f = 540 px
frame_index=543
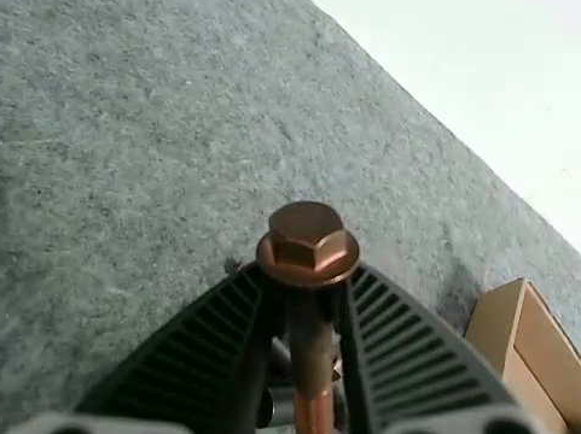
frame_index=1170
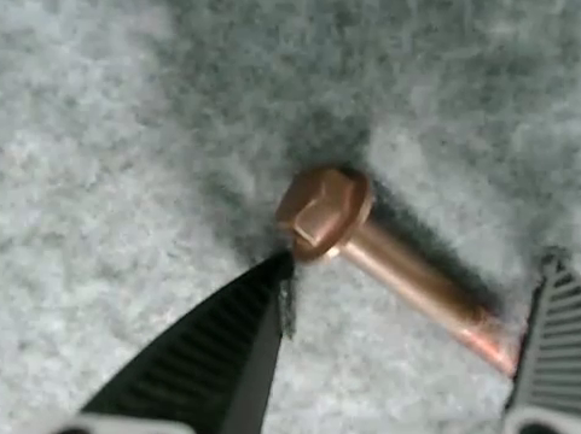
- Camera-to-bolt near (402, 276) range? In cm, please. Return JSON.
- {"estimate_cm": 11.3}
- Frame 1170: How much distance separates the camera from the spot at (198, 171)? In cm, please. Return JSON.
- {"estimate_cm": 11.0}
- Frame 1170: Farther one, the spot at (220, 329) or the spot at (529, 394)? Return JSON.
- {"estimate": "spot at (220, 329)"}
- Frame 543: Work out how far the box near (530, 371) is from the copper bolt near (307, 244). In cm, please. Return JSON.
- {"estimate_cm": 39.3}
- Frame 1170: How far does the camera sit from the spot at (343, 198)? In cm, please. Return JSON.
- {"estimate_cm": 10.7}
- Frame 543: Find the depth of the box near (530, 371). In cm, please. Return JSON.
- {"estimate_cm": 43.7}
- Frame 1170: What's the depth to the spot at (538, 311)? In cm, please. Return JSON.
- {"estimate_cm": 10.1}
